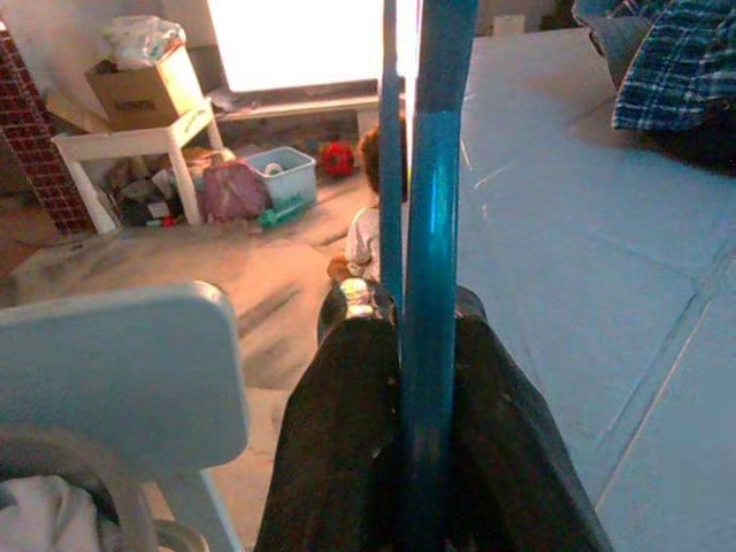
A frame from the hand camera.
How far back from the lens is the surface at <444, 533> (centimetres)? Tell me briefly.
Approximately 6.2cm.
How much further from the camera does the surface at <185, 460> appear to be than the surface at <131, 516> (centimetres)? Tell me briefly.
14.2cm behind.
Guess how far the surface at <397, 378> is from the lens. In centimetres, please. Tell me briefly.
About 6.6cm from the camera.
Could you estimate how far the surface at <460, 368> is from the camera (centimetres)? Tell me briefly.
It's about 6.6cm away.
What's the camera depth reading for the surface at <194, 312> (centimetres)? Tell me briefly.
Roughly 36.3cm from the viewpoint.
